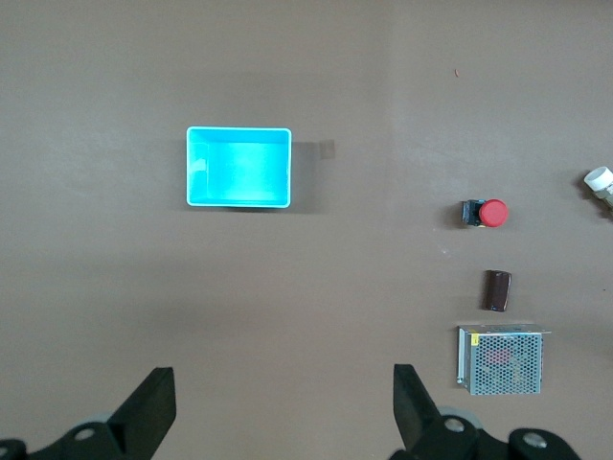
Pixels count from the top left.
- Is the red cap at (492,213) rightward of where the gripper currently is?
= yes
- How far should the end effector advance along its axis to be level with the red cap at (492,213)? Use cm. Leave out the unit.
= 34.8
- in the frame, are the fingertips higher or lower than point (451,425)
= higher
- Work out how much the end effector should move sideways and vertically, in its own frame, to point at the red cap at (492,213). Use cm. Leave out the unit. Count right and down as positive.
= [26.0, -6.1]
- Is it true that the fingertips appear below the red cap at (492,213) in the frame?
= yes
